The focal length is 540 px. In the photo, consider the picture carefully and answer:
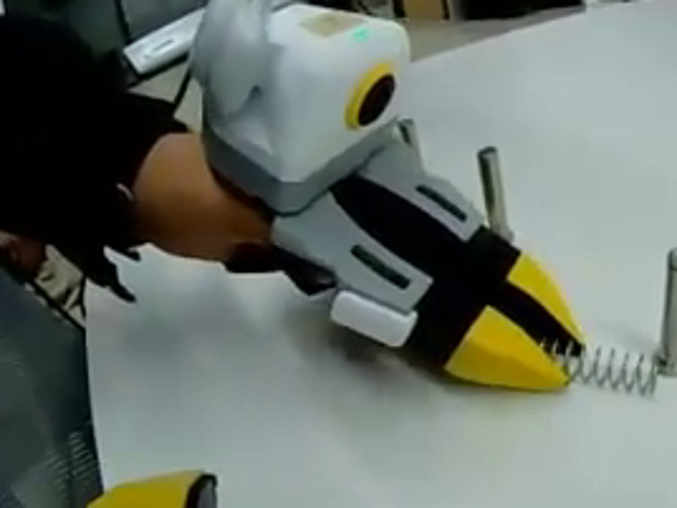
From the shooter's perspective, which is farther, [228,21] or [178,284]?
[178,284]

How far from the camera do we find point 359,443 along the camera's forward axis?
0.715 feet

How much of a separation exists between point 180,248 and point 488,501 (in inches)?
6.94

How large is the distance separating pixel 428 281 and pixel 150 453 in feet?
0.550

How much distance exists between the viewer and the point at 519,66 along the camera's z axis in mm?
594

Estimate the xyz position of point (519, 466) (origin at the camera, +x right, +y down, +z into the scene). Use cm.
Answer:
(6.4, 8.1, 18.2)

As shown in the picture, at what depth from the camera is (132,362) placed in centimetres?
32.1

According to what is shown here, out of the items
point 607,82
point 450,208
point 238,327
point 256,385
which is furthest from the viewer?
point 607,82

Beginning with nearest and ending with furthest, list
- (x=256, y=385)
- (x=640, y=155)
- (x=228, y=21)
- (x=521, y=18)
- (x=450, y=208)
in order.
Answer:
(x=228, y=21) < (x=450, y=208) < (x=256, y=385) < (x=640, y=155) < (x=521, y=18)

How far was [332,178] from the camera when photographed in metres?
0.216

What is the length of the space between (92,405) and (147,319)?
7.8 centimetres

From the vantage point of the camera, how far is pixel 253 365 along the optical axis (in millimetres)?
282

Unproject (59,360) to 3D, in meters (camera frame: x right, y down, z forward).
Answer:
(-0.197, 0.069, 0.329)

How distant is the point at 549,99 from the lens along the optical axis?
1.573 feet

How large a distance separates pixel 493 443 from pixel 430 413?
3.2 centimetres

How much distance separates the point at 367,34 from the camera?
18.4 centimetres

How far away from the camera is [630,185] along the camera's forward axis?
12.39 inches

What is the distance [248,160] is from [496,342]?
117 mm

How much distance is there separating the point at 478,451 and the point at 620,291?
113 mm

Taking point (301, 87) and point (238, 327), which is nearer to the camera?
point (301, 87)

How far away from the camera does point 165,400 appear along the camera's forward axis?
280 millimetres

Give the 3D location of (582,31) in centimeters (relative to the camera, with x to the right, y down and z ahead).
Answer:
(34.5, -33.8, 68.9)
